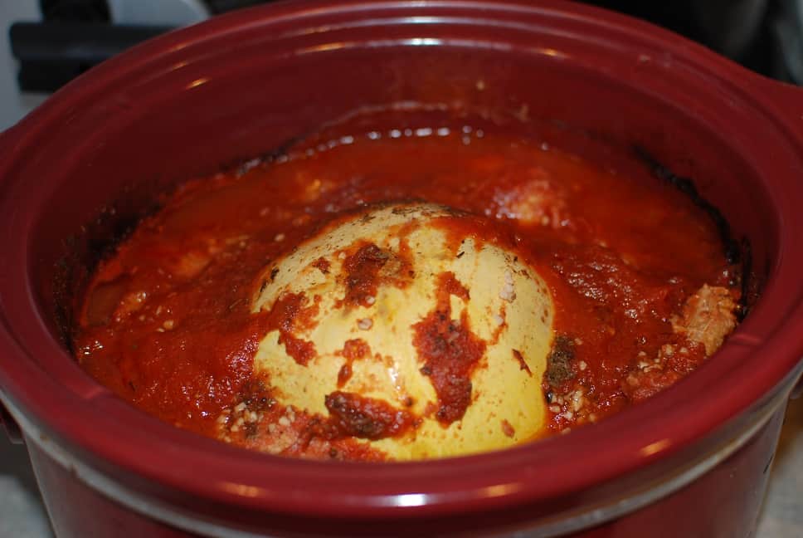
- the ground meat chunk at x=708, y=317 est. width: 21 mm
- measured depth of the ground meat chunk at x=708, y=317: 539 mm
